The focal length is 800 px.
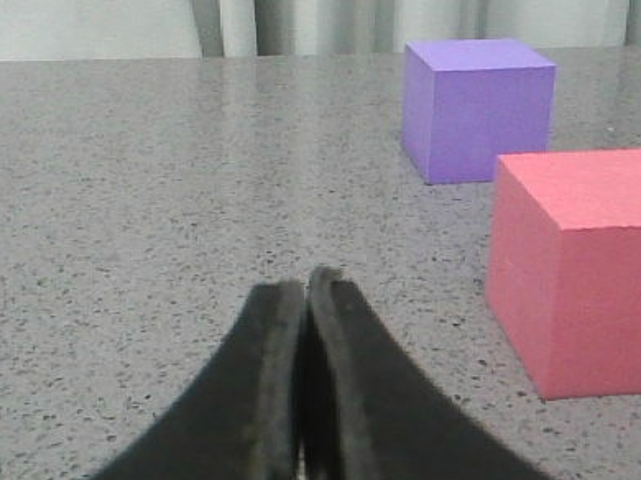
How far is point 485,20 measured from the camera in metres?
0.695

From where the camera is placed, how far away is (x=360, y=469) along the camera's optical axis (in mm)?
73

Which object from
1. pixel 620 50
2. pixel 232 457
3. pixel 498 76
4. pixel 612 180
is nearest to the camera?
pixel 232 457

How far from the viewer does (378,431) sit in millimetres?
79

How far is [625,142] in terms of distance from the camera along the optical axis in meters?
0.462

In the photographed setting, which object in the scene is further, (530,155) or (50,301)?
(50,301)

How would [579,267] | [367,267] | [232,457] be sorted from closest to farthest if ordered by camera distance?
[232,457] → [579,267] → [367,267]

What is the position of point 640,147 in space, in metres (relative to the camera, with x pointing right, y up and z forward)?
(0.180, 0.053, 0.457)

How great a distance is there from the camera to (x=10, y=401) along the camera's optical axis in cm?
25.7

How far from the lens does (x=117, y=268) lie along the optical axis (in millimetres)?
331

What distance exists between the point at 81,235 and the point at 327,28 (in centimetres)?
36.6

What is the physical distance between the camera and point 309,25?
0.649 m

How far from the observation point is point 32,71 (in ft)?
1.953

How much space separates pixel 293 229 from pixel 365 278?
0.173 feet

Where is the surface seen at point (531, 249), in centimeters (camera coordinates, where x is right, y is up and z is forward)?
(6.7, -0.3, 25.9)

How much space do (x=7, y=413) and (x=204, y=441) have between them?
198mm

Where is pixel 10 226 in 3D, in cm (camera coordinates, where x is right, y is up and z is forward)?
(-14.1, 0.6, 36.6)

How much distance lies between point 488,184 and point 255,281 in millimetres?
146

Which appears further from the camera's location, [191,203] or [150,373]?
[191,203]

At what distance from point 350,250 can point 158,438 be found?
0.883 ft

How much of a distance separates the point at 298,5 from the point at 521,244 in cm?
43.6

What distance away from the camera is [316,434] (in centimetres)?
10.0
